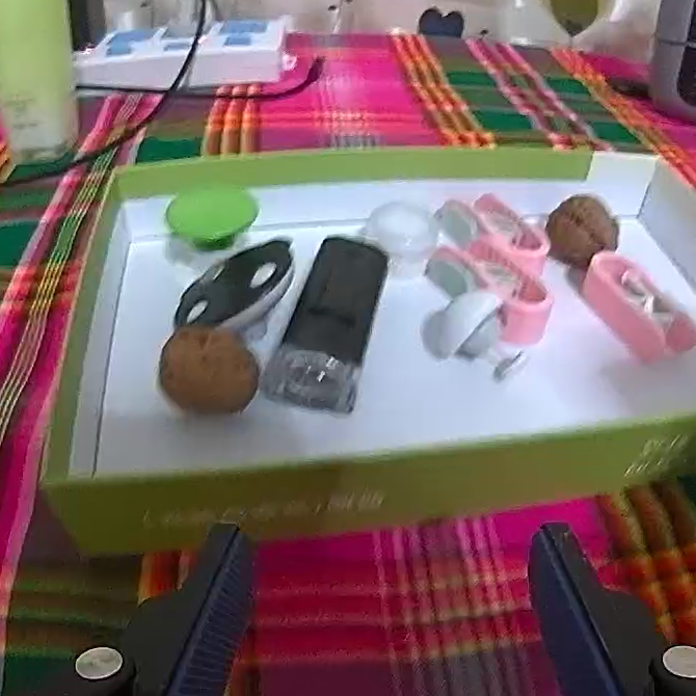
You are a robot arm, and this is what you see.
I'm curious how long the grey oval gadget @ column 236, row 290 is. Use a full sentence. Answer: The actual length of the grey oval gadget @ column 236, row 290 is close to 45 mm.
